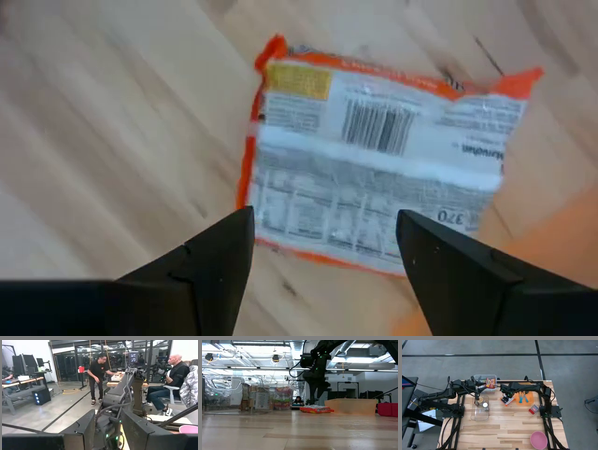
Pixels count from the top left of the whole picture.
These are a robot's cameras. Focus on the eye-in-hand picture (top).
Looking at the gripper, is the packet located at (379, 153) off to its left or its right?
Answer:
right
up or down, gripper frame, gripper line to the packet located at (379, 153), how far
Use meters. Positive means down.
Answer:
-0.012
